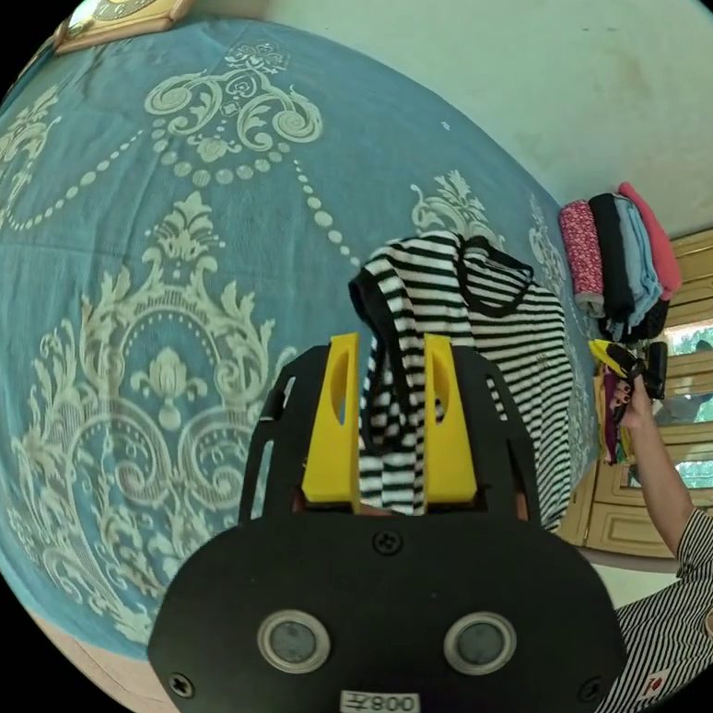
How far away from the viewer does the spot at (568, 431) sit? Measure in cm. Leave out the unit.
45.3
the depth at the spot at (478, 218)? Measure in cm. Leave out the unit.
36.1
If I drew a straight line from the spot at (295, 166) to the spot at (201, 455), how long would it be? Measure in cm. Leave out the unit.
27.7
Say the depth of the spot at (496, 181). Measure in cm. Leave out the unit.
42.4
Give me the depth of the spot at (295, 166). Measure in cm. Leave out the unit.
22.1
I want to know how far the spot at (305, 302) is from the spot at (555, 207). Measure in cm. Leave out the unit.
95.7
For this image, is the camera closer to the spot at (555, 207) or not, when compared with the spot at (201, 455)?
no
